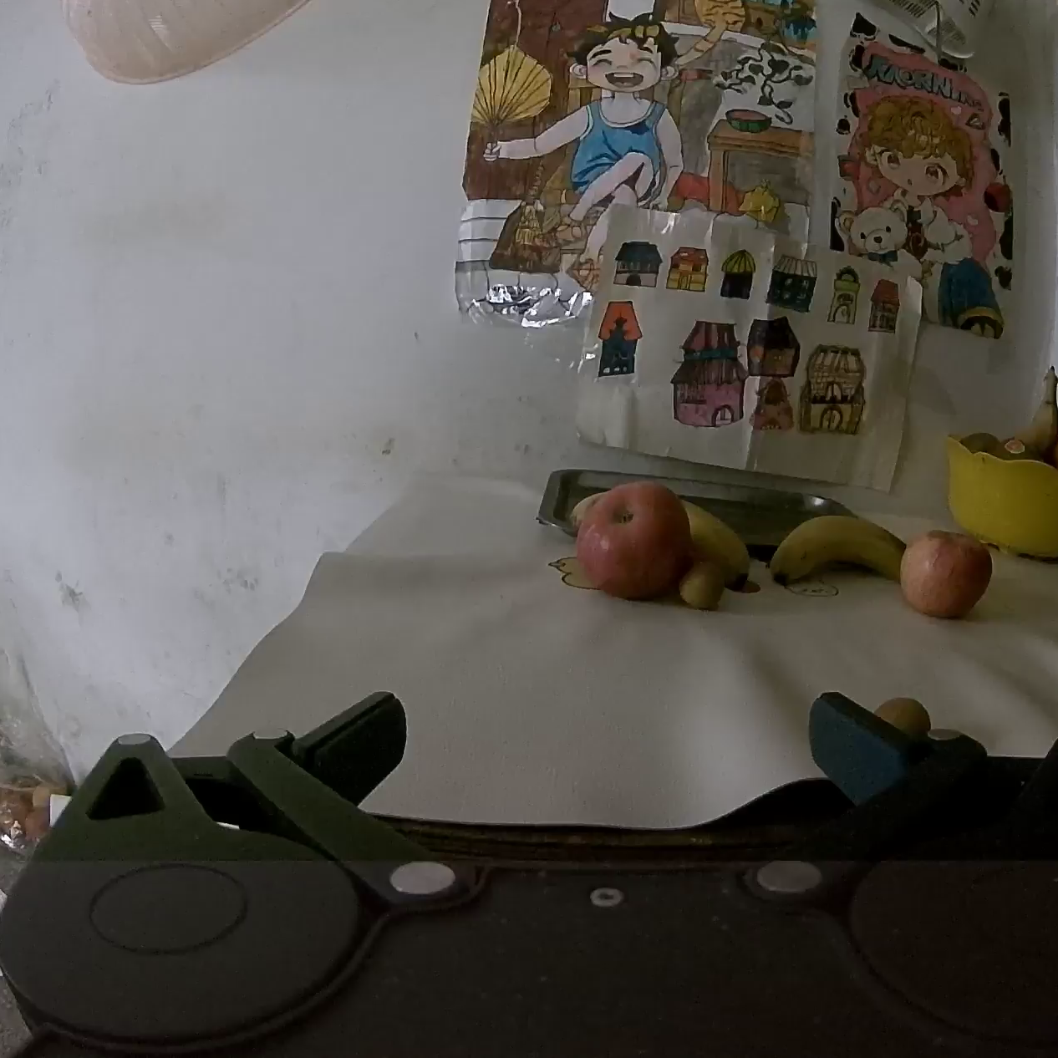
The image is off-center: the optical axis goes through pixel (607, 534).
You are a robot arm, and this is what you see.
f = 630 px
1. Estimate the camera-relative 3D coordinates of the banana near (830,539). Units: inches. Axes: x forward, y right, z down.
[17.6, 6.5, -0.2]
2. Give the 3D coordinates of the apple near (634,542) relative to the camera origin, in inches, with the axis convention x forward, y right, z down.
[14.0, 0.6, -0.1]
